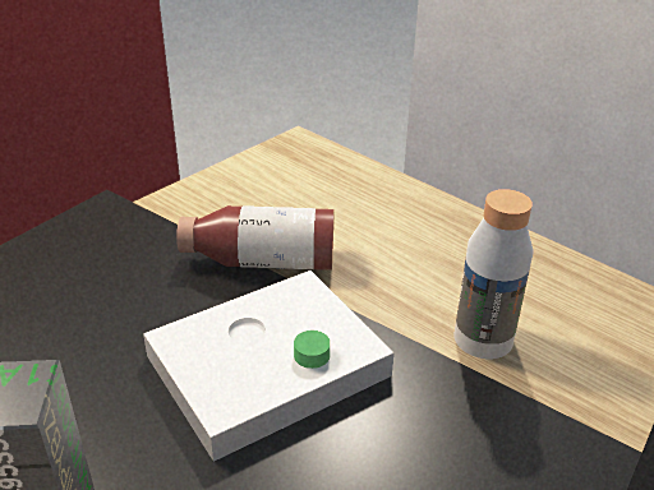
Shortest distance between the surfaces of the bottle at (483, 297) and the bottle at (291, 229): 4.3 inches
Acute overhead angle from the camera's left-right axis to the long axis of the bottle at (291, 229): 2 degrees
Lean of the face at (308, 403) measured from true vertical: 0 degrees
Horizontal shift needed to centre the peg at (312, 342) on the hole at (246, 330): 2.1 inches
